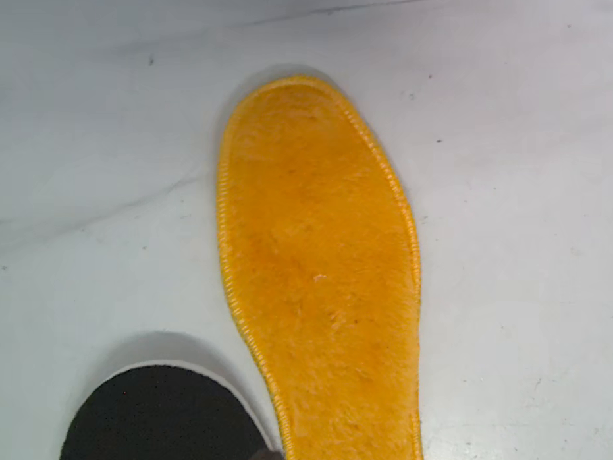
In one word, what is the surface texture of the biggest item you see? Fuzzy
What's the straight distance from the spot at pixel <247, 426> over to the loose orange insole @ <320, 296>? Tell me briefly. Between the spot at pixel <247, 426> and the loose orange insole @ <320, 296>, the distance is 57 mm.
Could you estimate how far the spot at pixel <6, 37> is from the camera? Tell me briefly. In camera coordinates, the spot at pixel <6, 37> has a depth of 182 mm.
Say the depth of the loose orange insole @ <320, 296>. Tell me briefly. The camera sees the loose orange insole @ <320, 296> at a depth of 197 mm.
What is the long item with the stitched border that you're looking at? A shoe insole
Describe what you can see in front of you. A fuzzy yellow-orange insole with a stitched edge lies on a pale, whitish surface, running off the bottom of the view. To its lower left is a black, rounded object with a thin white rim, only partly in view. The surface has a few faint grey streaks and small dark specks.
